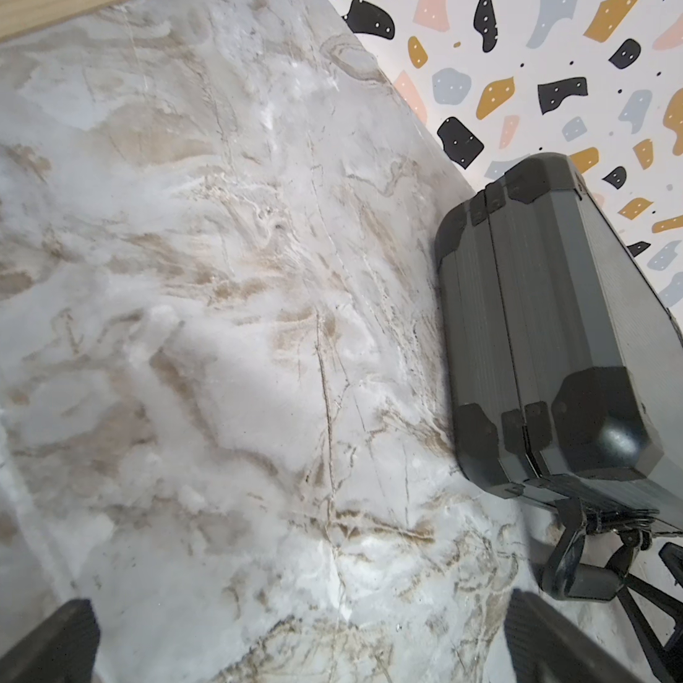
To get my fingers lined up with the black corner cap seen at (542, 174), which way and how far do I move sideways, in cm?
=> 15.9 cm to the right
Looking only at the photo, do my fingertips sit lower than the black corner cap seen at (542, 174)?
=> yes
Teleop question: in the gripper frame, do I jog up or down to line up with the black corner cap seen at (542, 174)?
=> up
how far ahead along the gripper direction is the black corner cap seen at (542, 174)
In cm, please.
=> 24.2 cm
